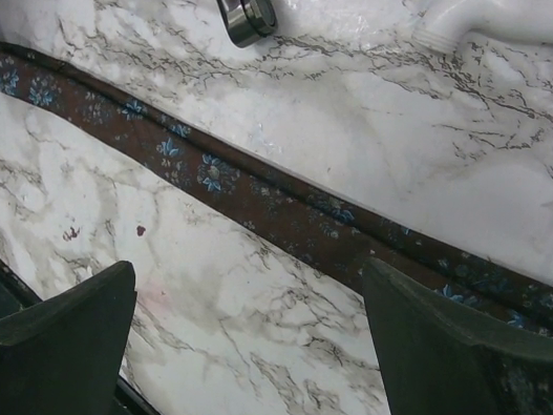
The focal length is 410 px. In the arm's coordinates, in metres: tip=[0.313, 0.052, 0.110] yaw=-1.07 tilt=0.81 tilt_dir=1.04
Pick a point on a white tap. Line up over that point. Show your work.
White tap: at (520, 1)
Going straight down, the gripper lands at: (328, 221)
Error right in the image ≈ 0.080 m
Error up in the image ≈ 0.096 m
Image right, in the arm's axes = (cos(yaw), sin(yaw)) = (cos(-1.07), sin(-1.07)) = (0.480, -0.877)
Image up, in the arm's axes = (-sin(yaw), cos(yaw)) = (0.877, 0.480)
Move = error right × image right + error up × image up = 0.080 × (0.480, -0.877) + 0.096 × (0.877, 0.480) = (0.123, -0.024) m
Goal = tip + move = (0.313, 0.052) + (0.123, -0.024) = (0.436, 0.028) m
Length of the move = √(0.123² + (-0.024)²) = 0.125 m
Lined up before the move (within 0.02 m)? 0.125 ≥ 0.02, so no
